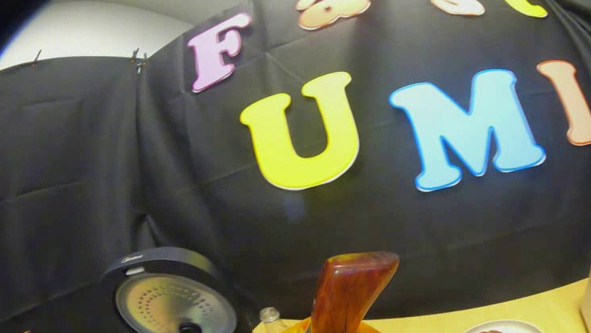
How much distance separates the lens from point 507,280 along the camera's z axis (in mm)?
472

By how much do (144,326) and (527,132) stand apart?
1.00m

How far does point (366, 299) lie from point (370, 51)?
2.475 feet

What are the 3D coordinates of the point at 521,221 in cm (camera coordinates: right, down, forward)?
(60.9, 13.7, 47.6)

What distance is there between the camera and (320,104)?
0.68 meters

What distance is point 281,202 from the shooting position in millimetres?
720

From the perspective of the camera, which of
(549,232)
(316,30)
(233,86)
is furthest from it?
(233,86)

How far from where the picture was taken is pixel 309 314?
2.248ft

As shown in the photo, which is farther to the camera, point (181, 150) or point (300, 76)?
point (181, 150)

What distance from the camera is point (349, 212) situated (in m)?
0.66

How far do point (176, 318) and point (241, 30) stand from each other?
1008 millimetres

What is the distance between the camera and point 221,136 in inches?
31.67

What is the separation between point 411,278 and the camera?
1.920 feet

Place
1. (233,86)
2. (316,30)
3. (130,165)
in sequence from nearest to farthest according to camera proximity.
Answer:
(316,30)
(233,86)
(130,165)

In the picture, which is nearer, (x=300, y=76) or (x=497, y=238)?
(x=497, y=238)

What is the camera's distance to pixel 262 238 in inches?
28.97

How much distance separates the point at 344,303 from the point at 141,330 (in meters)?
0.42

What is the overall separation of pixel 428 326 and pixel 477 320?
12.7cm

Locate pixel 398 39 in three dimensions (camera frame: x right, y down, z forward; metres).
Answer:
(0.281, -0.448, 0.634)

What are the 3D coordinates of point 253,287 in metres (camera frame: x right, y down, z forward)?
(-0.149, 0.439, 0.743)

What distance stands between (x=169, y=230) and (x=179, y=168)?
26.3 centimetres

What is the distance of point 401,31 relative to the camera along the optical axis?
632 mm
